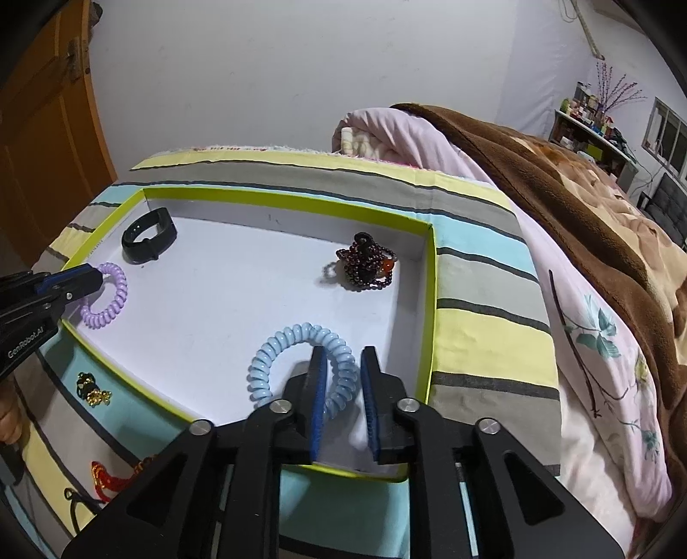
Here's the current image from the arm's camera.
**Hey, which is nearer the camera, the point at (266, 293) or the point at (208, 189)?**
The point at (266, 293) is nearer the lens.

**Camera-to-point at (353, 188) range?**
The camera is 9.7in from the point at (353, 188).

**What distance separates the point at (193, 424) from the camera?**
Approximately 2.5in.

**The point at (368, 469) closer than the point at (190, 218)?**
yes

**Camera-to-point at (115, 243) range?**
Looks like 7.3in.

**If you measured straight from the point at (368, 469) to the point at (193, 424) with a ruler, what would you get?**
My estimate is 3.1in.

